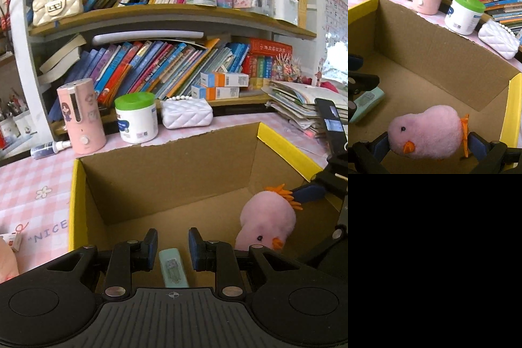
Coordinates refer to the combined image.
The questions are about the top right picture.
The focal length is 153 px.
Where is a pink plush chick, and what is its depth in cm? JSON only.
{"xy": [426, 132], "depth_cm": 11.5}
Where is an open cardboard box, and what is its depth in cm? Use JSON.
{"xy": [435, 48], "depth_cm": 21.3}
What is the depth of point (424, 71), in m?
0.254
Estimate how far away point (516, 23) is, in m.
0.427
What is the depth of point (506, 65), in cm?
18.1
